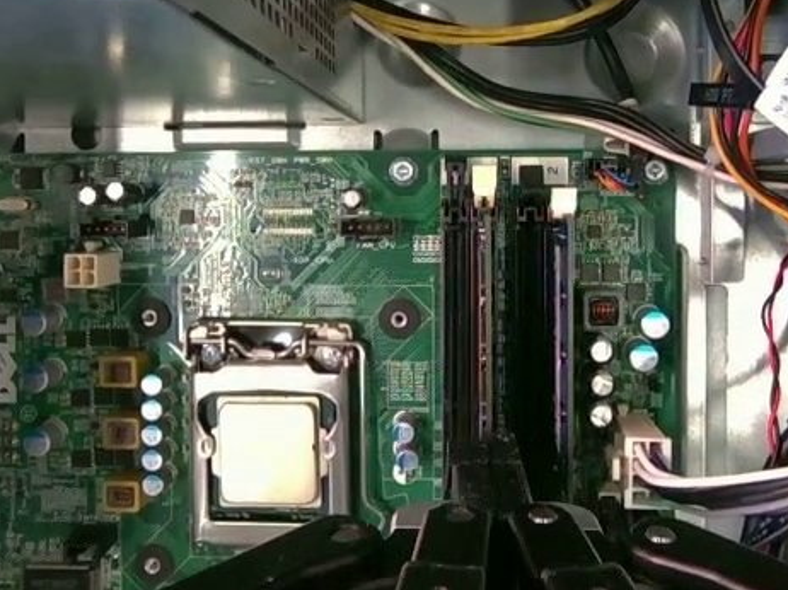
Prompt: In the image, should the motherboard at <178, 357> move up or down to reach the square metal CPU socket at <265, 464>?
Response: down

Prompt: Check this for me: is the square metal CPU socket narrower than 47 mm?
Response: yes

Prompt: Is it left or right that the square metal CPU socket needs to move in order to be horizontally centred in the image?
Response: right

